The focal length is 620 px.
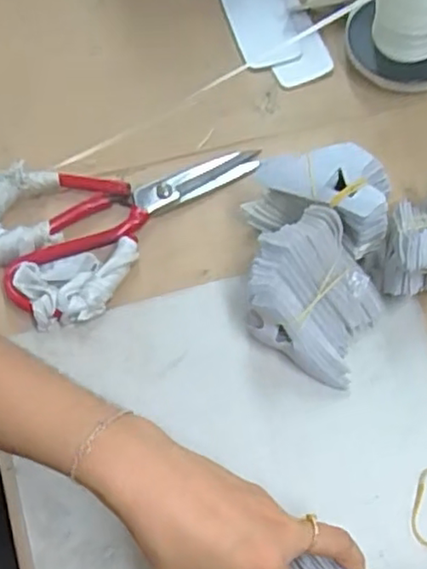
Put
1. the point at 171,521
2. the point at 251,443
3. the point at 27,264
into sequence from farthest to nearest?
the point at 27,264 > the point at 251,443 > the point at 171,521

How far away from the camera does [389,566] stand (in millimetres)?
362

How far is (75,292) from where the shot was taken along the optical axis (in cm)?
45.8

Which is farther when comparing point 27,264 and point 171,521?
point 27,264

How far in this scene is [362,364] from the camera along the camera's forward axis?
427mm

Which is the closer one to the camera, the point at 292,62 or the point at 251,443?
the point at 251,443

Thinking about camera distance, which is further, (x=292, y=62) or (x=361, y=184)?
(x=292, y=62)

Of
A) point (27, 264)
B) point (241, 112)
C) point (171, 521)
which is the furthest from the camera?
point (241, 112)

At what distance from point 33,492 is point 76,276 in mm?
154

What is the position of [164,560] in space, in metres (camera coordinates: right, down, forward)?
(-0.026, 0.138, 0.294)

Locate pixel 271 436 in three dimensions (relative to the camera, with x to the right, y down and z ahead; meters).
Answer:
(0.040, 0.104, 0.411)

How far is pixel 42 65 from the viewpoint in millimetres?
618

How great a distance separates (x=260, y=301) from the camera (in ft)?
1.325

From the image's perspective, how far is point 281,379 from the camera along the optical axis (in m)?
0.429

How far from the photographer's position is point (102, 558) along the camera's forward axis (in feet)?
1.256

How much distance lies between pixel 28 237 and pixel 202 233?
0.403ft

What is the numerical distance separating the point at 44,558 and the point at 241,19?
503 millimetres

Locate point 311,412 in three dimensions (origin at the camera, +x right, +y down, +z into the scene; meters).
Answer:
(0.068, 0.088, 0.417)

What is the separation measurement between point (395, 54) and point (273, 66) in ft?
0.342

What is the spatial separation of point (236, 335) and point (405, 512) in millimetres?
170

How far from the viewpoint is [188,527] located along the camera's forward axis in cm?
29.3

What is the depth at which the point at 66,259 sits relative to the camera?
475 mm
